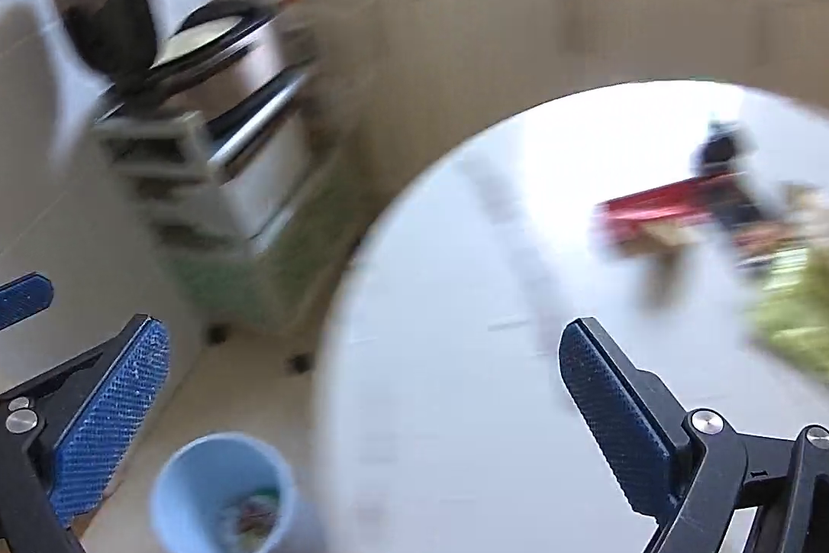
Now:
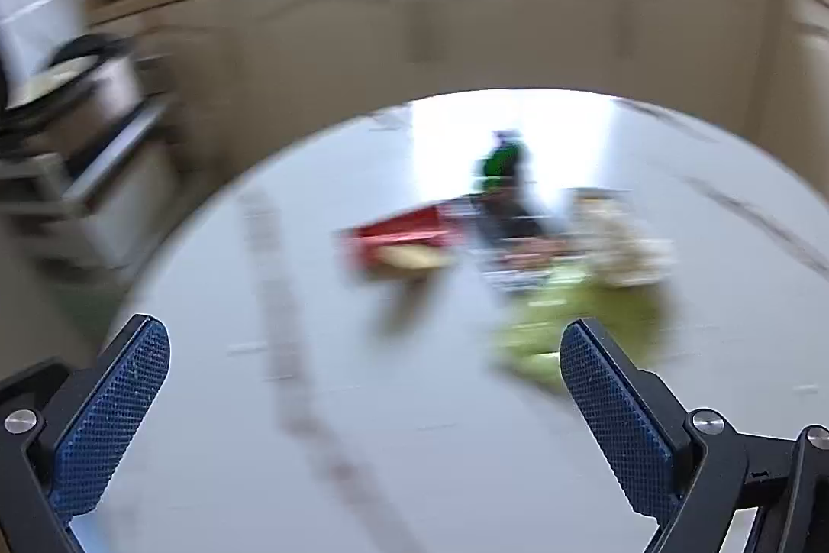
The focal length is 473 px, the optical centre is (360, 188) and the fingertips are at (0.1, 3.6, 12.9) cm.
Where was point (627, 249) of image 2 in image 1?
out of view
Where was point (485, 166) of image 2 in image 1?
[706, 153]
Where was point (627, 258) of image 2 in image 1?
out of view
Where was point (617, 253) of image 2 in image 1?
out of view
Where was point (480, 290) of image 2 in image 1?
[723, 269]
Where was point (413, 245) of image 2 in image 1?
[662, 223]
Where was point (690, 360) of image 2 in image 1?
out of view
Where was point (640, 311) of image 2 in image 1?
out of view
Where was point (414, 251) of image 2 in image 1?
[664, 228]
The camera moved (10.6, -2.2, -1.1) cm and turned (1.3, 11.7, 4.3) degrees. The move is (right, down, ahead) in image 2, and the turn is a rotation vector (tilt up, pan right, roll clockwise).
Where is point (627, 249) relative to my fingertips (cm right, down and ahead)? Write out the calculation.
Match in image 1: out of view, so can't triangulate
Estimated depth: about 23.8 cm
Right of the camera: about 15.3 cm
Down from the camera: about 3.5 cm
Offset = (right, down, depth) - fingertips = (15.3, 3.5, 23.8) - (0.1, 3.6, 12.9) = (15.2, -0.1, 10.9) cm
If I closed now, would that point be between the fingertips? no
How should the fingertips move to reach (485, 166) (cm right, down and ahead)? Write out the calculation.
Match in image 1: (706, 153)
Lens distortion: too large to triangulate
Estimated depth: about 34.4 cm
Right of the camera: about 9.4 cm
Down from the camera: about -1.6 cm
Offset = (right, down, depth) - fingertips = (9.4, -1.6, 34.4) - (0.1, 3.6, 12.9) = (9.3, -5.2, 21.5) cm
If I closed now, would that point be between the fingertips? no
